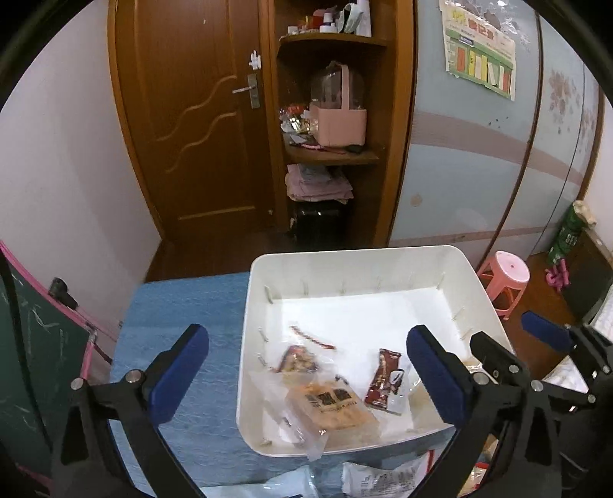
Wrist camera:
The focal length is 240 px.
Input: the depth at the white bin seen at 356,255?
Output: 32.1 centimeters
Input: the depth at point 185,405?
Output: 24.3 centimeters
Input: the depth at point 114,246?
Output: 92.2 centimeters
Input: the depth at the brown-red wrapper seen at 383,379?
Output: 25.6 centimeters
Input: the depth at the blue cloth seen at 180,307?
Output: 36.0 centimeters
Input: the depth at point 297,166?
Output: 117.4 centimeters
